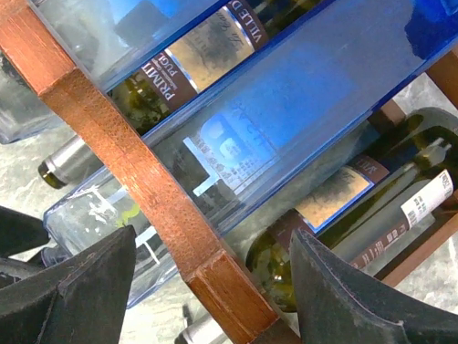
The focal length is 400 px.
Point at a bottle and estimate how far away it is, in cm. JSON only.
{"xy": [394, 183], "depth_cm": 30.3}
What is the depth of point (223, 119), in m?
0.176
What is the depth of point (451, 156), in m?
0.311
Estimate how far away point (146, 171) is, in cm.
12.9
